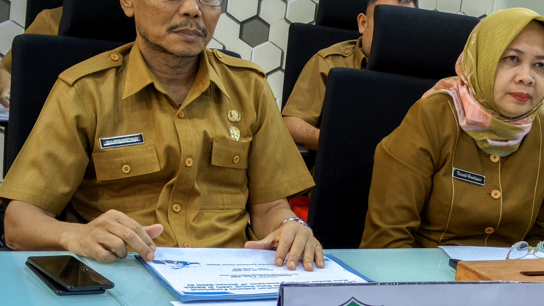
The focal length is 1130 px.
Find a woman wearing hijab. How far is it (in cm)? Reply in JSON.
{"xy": [477, 148], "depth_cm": 201.8}
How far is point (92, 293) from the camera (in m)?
1.357
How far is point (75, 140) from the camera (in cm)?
169.6
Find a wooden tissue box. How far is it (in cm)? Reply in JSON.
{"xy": [540, 270], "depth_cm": 148.0}
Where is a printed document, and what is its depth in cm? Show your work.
Pixel: (235, 273)
Edge pixels: (137, 259), (367, 280)
Size in pixels = sqrt((367 - 137)^2 + (280 - 259)^2) = 231 px
Real size ≈ 30.3 cm
Distance from the camera = focal length * real size / size in pixels = 1130 * 30.3 / 231 = 148.2 cm
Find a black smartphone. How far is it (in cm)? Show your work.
Pixel: (68, 274)
Edge pixels: (25, 260), (112, 286)
Size in pixels = sqrt((112 - 25)^2 + (286 - 260)^2) = 91 px
Real size ≈ 11.2 cm
Distance from the camera = focal length * real size / size in pixels = 1130 * 11.2 / 91 = 139.1 cm
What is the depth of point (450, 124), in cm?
199.3
